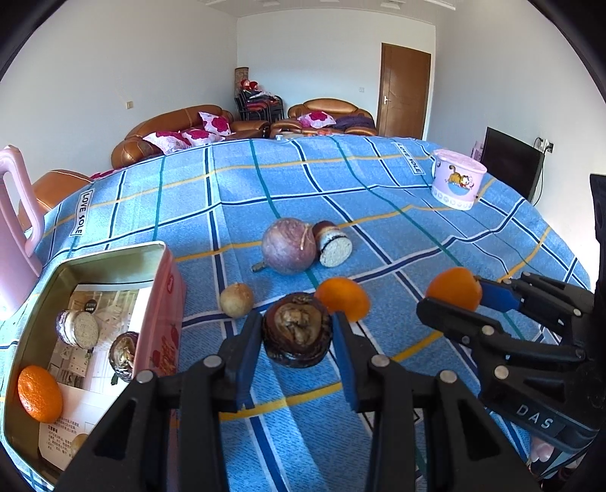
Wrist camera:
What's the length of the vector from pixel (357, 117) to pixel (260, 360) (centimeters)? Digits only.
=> 364.3
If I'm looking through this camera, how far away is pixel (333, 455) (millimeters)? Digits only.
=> 91
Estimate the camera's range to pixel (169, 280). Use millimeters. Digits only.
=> 150
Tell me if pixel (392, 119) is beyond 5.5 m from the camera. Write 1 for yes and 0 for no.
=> 0
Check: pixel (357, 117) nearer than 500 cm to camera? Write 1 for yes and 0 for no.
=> 1
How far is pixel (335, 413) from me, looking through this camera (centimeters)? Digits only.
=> 11.3
